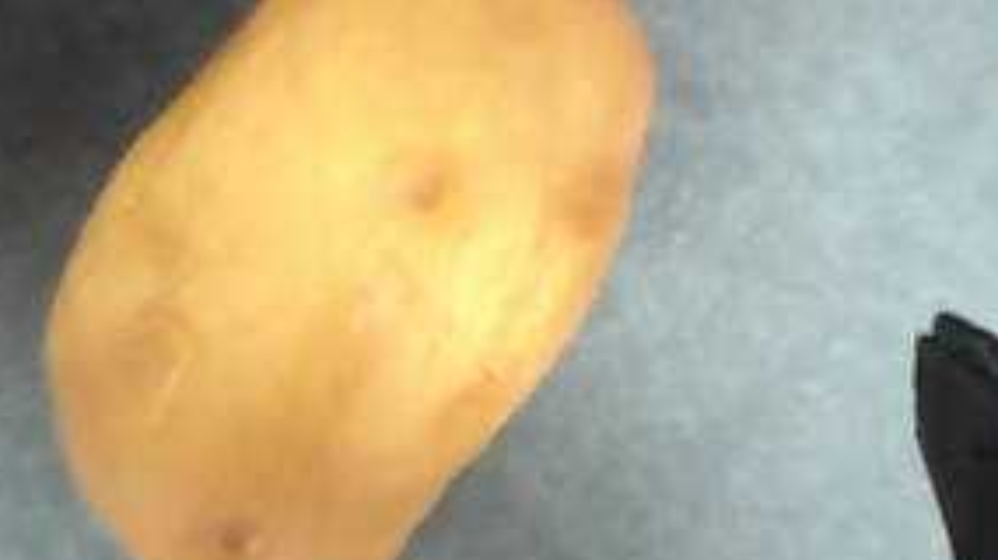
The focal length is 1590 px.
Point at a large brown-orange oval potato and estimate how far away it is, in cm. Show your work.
Location: (341, 260)
Endpoints: (169, 108), (524, 399)
Size in pixels = √((524 - 169)² + (399 - 108)²) = 459 px
Physical size ≈ 5.5 cm
Distance from the camera = focal length · physical size / size in pixels = 1590 · 5.5 / 459 = 19.1 cm
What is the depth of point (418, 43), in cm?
18.7
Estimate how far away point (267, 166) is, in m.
0.184
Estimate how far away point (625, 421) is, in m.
0.234
